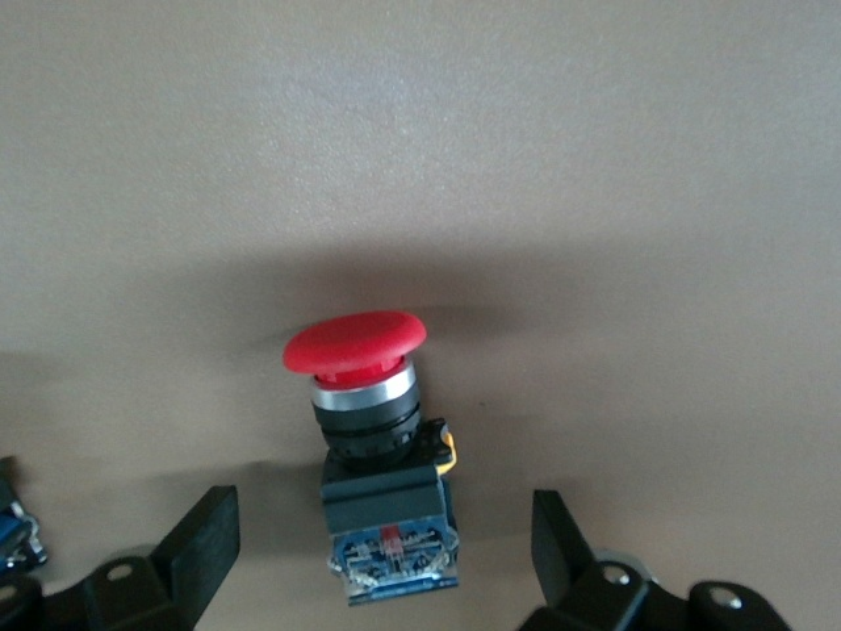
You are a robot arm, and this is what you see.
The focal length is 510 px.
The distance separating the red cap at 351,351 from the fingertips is 6.1 centimeters.
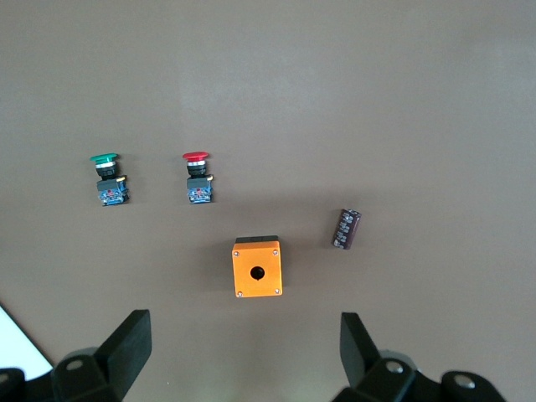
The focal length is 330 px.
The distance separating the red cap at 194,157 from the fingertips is 36.4 centimeters.
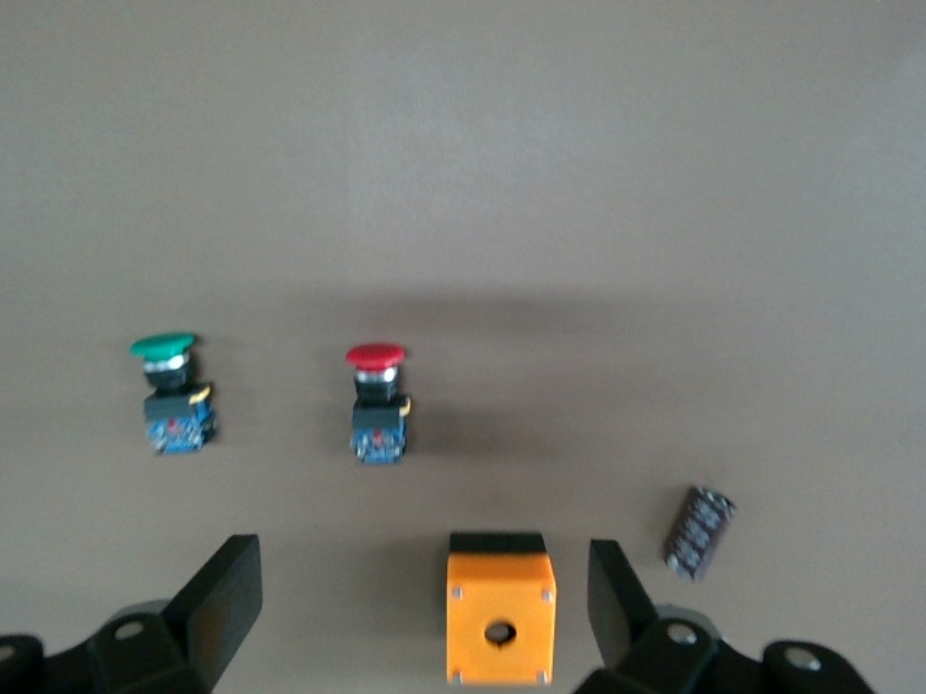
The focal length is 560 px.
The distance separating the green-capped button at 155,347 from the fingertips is 27.8 centimeters.
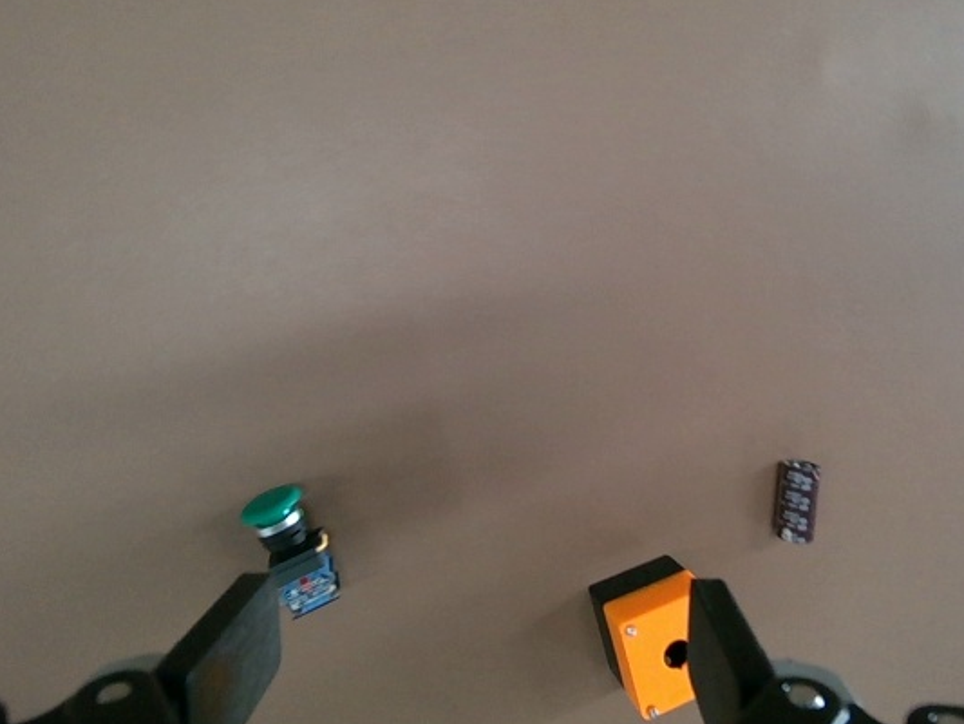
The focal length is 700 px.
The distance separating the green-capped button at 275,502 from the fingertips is 32.9 centimeters.
